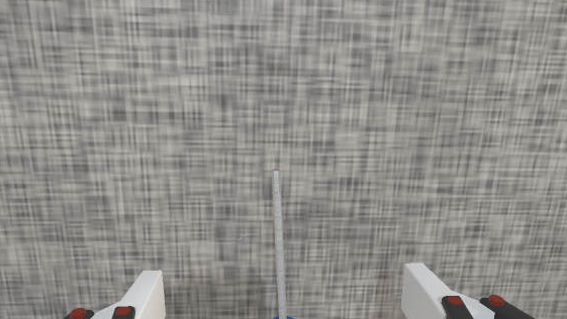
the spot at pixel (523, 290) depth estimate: 207 mm.
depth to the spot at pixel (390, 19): 163 mm.
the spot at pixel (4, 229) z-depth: 172 mm.
